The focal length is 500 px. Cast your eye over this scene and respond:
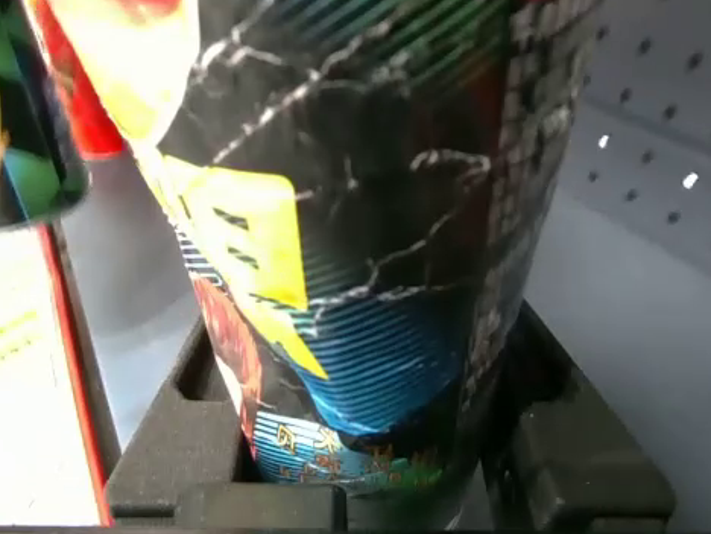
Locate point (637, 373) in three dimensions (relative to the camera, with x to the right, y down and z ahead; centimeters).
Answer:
(13.7, 5.2, 25.3)

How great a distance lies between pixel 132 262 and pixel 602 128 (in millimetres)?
284

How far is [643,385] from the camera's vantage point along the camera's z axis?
0.814 feet

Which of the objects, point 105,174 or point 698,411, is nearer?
point 698,411

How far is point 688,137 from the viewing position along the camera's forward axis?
25.7 centimetres

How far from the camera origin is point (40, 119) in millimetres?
204

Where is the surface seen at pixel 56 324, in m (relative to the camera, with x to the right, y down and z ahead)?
(-0.157, 0.030, 0.252)

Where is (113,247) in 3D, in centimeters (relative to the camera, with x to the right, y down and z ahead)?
(-15.0, -1.2, 29.8)

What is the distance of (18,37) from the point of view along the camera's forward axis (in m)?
0.19

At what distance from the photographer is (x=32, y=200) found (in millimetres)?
212

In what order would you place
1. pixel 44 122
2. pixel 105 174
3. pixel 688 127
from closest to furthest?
pixel 44 122
pixel 688 127
pixel 105 174

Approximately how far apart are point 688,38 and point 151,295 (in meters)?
0.29

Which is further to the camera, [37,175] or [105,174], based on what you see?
[105,174]

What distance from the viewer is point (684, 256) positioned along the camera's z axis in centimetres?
28.4

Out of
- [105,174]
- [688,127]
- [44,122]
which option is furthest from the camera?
[105,174]

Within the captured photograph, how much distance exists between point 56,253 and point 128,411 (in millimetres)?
133

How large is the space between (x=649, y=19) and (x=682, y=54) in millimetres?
24

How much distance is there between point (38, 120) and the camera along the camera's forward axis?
0.20 metres

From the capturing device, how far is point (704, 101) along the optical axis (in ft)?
0.80

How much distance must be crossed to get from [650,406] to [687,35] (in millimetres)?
172

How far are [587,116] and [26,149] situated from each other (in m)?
0.30

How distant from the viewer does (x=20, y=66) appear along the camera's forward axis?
192 millimetres
